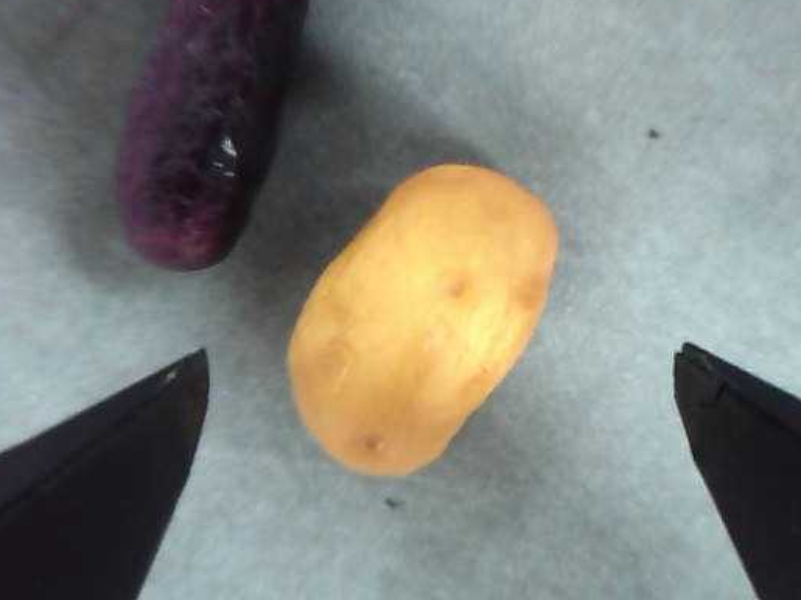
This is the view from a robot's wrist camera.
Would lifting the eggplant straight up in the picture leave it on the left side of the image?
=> yes
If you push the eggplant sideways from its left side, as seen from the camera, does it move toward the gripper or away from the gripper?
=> toward the gripper
